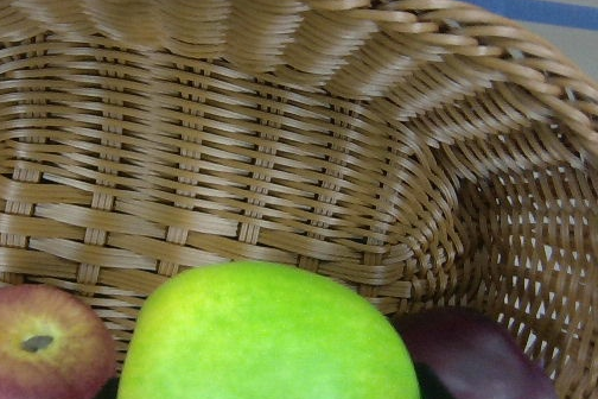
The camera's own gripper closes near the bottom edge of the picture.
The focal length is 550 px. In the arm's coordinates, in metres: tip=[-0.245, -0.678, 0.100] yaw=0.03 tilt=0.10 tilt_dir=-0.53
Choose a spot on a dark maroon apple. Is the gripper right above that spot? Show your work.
Dark maroon apple: at (11, 365)
Where the gripper would land: (228, 280)
Offset right in the image ≈ -0.079 m
Offset up in the image ≈ -0.005 m
Image right, in the arm's axes = (cos(yaw), sin(yaw)) = (cos(0.03), sin(0.03)) = (1.000, 0.030)
Image up, in the arm's axes = (-sin(yaw), cos(yaw)) = (-0.030, 1.000)
Move = offset right × image right + offset up × image up = -0.079 × (1.000, 0.030) + (-0.005) × (-0.030, 1.000) = (-0.079, -0.007) m
Goal = tip + move = (-0.245, -0.678) + (-0.079, -0.007) = (-0.324, -0.685) m
Distance to move = √((-0.079)² + (-0.007)²) = 0.079 m
Lined up (within 0.02 m)? 0.079 ≥ 0.02, so no
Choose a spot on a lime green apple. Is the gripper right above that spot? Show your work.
Lime green apple: at (261, 366)
Where the gripper would land: (228, 280)
Offset right in the image ≈ -0.004 m
Offset up in the image ≈ 0.022 m, after correcting for the viewing angle (in raw pixels, the point is below the landing spot)
Image right, in the arm's axes = (cos(yaw), sin(yaw)) = (cos(0.03), sin(0.03)) = (1.000, 0.030)
Image up, in the arm's axes = (-sin(yaw), cos(yaw)) = (-0.030, 1.000)
Move = offset right × image right + offset up × image up = -0.004 × (1.000, 0.030) + 0.022 × (-0.030, 1.000) = (-0.005, 0.022) m
Goal = tip + move = (-0.245, -0.678) + (-0.005, 0.022) = (-0.250, -0.656) m
Distance to move = √((-0.005)² + 0.022²) = 0.023 m
Lined up (within 0.02 m)? 0.023 ≥ 0.02, so no
